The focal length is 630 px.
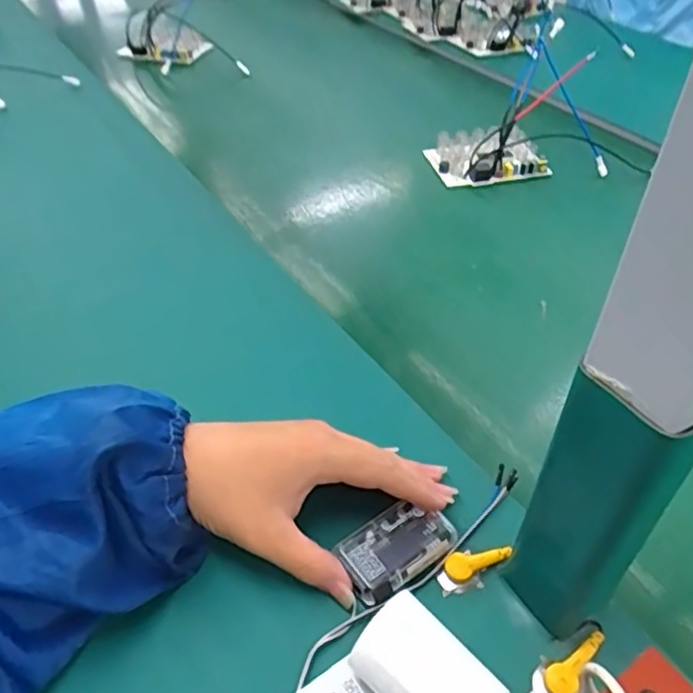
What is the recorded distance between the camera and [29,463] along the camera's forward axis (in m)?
0.300

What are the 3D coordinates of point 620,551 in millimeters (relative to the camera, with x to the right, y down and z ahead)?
(119, 89, 272)

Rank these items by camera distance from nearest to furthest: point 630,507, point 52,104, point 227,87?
point 630,507, point 52,104, point 227,87

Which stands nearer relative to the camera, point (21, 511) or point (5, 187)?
point (21, 511)

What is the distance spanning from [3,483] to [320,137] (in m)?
0.885

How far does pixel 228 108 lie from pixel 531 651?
894 mm

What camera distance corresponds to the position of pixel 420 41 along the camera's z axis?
1027 mm

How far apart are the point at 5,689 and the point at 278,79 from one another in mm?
891

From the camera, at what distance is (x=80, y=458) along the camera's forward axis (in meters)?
0.299

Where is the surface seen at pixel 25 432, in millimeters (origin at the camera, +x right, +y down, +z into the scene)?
(-162, 44, 317)

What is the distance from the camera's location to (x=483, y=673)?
0.930ft

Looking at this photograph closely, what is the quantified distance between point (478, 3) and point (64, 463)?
1.090 m

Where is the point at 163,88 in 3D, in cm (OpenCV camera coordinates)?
(-26.0, -36.8, 89.3)

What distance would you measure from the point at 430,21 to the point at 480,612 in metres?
0.981

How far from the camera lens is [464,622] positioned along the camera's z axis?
0.339m

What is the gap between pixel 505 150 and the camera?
704 mm

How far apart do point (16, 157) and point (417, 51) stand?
635mm

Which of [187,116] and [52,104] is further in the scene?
[187,116]

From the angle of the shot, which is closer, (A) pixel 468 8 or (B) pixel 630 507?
(B) pixel 630 507

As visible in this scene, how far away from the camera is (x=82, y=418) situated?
318mm

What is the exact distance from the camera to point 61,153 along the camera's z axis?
35.55 inches

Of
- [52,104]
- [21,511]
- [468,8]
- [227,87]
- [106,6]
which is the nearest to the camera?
[21,511]

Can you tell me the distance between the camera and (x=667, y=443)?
8.80 inches
